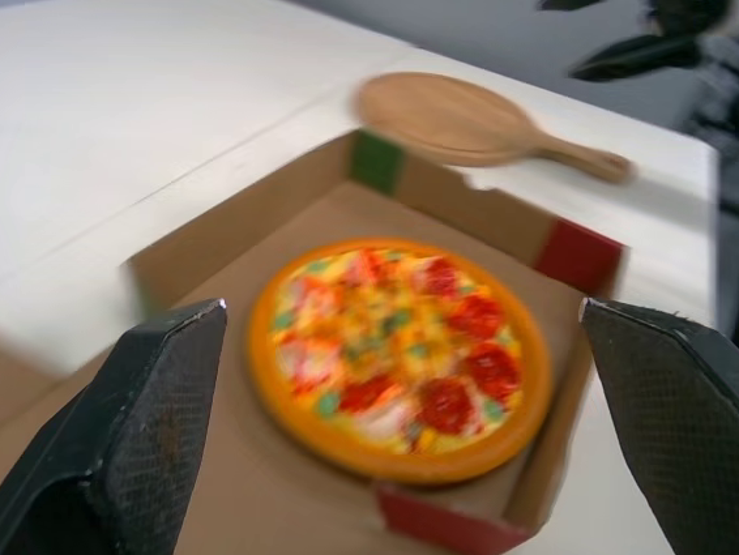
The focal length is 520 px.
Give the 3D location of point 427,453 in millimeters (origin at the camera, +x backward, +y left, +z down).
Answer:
(-234, -26, 80)

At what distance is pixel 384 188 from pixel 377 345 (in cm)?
16.5

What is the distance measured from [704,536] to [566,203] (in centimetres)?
41.0

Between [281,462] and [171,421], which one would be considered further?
[281,462]

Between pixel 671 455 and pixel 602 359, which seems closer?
pixel 671 455

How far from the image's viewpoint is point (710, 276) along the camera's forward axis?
40.1 cm

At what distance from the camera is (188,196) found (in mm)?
366

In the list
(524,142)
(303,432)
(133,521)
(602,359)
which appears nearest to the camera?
(133,521)

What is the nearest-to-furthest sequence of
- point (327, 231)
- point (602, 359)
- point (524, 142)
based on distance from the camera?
point (602, 359)
point (327, 231)
point (524, 142)

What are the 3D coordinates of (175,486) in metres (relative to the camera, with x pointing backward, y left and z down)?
(-0.074, 0.028, 0.030)

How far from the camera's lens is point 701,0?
318 millimetres

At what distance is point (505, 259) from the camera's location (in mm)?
375

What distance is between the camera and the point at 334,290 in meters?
0.300

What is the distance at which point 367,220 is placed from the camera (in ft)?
1.257

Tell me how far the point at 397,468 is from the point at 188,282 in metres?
0.158

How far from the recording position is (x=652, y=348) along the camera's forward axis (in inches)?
3.15

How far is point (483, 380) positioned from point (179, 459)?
21.3cm

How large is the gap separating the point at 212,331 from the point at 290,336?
0.178m

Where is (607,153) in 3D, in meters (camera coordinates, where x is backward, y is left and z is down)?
(-0.508, -0.235, -0.123)

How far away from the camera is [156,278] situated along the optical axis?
0.271 meters

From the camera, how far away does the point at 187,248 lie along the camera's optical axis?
11.21 inches

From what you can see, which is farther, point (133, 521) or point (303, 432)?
point (303, 432)

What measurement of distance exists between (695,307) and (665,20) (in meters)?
0.196
